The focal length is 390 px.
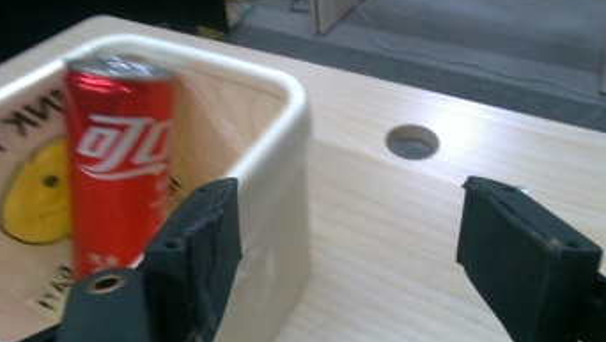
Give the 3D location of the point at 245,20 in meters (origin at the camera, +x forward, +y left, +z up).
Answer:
(1.925, 0.284, 0.747)

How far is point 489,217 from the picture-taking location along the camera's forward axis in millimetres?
83

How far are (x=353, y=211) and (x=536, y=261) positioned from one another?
0.802 ft

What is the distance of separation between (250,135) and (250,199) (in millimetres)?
80

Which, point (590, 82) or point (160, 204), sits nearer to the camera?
point (160, 204)

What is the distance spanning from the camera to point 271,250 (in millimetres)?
193

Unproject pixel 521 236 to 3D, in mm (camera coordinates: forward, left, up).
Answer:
(72, -42, -13)

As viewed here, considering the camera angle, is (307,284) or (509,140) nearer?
(307,284)

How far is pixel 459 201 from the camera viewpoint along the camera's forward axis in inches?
12.19

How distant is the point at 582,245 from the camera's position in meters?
0.064

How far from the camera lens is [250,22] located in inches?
74.86

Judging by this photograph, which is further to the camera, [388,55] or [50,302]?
[388,55]

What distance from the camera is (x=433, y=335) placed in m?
0.241

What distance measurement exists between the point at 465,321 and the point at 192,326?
226 mm

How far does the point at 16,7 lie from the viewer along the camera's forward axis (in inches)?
41.74

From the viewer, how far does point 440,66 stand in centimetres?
153.7

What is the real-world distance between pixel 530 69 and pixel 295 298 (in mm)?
1594

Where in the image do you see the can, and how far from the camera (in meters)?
(121, 163), 0.208 meters
